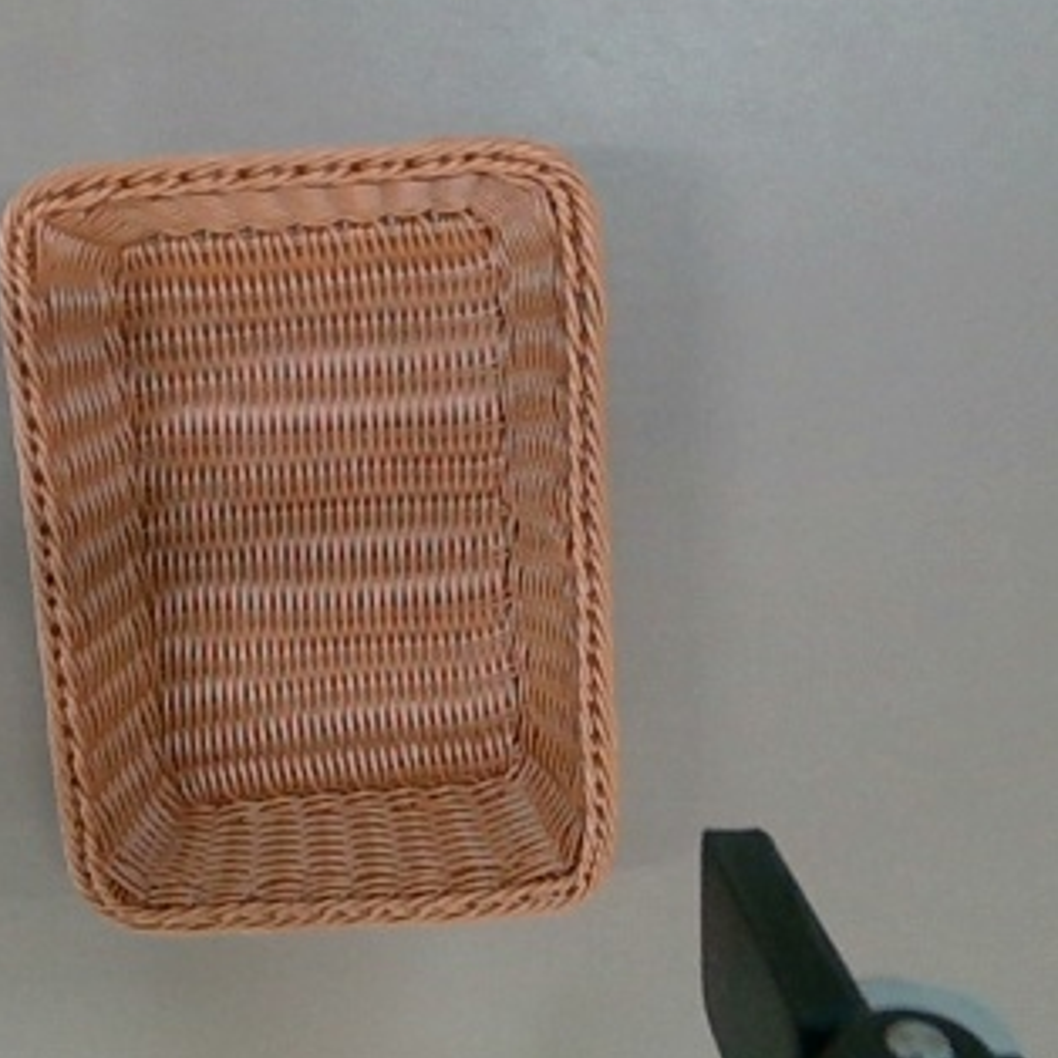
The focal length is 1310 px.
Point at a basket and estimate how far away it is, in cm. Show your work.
Pixel: (304, 375)
Edge pixels: (291, 156), (345, 922)
Apparent size = √((345 − 291)² + (922 − 156)²) = 768 px
Physical size ≈ 33.1 cm
Depth = focal length × physical size ÷ apparent size = 1310 × 33.1 ÷ 768 = 56.5 cm
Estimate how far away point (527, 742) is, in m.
0.615
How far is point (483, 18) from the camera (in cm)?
56.8
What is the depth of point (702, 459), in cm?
60.0
